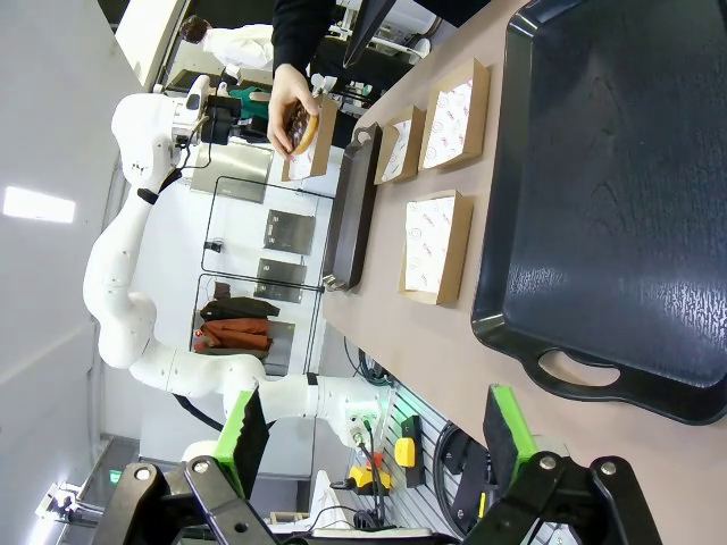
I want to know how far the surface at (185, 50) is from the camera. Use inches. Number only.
148.5
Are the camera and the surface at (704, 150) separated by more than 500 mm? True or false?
false
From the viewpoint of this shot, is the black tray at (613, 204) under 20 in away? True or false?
true
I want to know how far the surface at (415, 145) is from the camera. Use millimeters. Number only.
669
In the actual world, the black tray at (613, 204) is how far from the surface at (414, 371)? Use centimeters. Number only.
38.4
